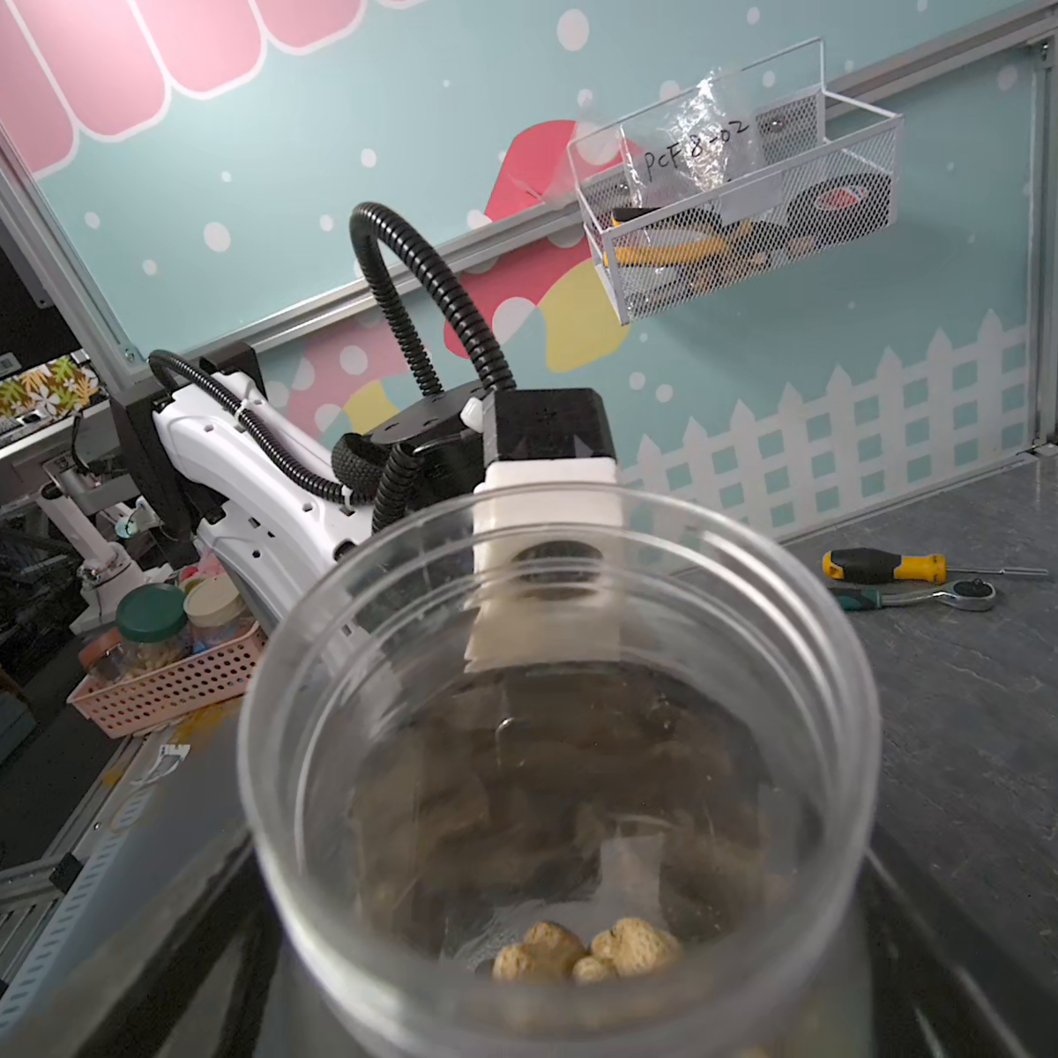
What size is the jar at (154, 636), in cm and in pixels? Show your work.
True span ≈ 10.8 cm
Endpoints: (145, 585), (160, 667)
Apparent span = √((160 - 145)² + (667 - 585)²) = 83 px
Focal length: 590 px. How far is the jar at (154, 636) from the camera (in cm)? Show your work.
Distance from the camera = focal length · true span / apparent span = 590 · 10.8 / 83 = 76.8 cm
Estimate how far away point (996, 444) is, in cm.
76.8
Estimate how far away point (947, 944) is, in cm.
6.4
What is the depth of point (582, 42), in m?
0.573
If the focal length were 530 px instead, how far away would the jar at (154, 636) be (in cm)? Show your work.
Distance from the camera = focal length · true span / apparent span = 530 · 10.8 / 83 = 69.0 cm
